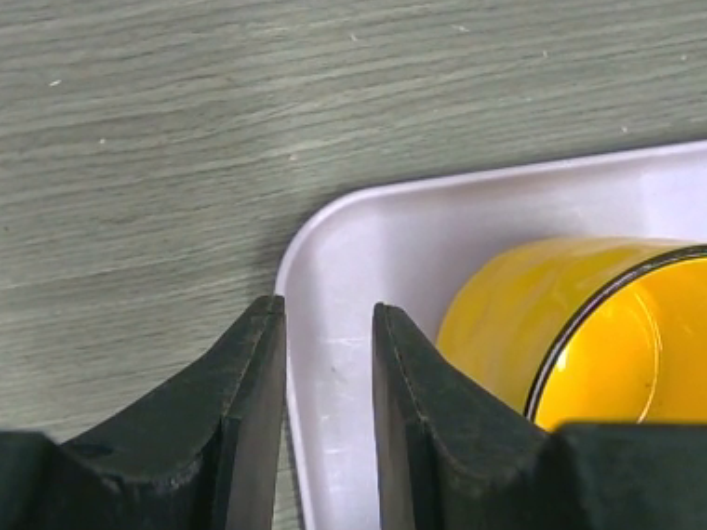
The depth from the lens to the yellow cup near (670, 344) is 232 millimeters.
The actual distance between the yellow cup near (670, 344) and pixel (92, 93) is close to 195 millimeters.
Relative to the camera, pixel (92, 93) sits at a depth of 215 millimeters.
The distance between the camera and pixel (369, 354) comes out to 233 millimeters.
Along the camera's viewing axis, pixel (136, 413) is 87 millimeters out.
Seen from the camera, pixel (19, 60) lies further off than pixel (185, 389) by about 116 millimeters.
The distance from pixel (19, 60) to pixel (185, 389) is 160 millimeters.
